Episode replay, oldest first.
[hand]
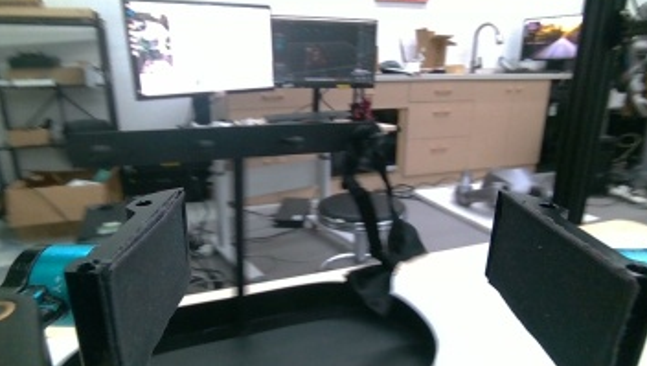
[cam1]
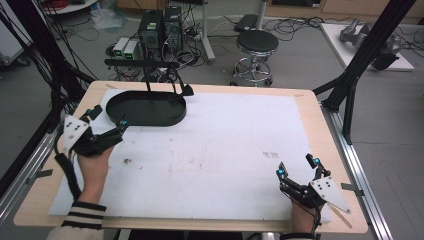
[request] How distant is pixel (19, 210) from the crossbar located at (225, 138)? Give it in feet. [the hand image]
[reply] approximately 7.7 ft
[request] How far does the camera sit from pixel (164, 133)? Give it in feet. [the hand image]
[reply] approximately 0.9 ft
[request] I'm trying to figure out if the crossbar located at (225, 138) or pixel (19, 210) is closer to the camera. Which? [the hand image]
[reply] the crossbar located at (225, 138)
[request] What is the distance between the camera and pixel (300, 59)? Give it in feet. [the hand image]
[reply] approximately 6.2 ft
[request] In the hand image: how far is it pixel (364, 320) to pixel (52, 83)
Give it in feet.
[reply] approximately 8.9 ft
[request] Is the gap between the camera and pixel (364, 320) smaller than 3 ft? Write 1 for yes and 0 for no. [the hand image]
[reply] 1
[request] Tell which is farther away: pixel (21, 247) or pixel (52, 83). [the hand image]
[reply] pixel (52, 83)
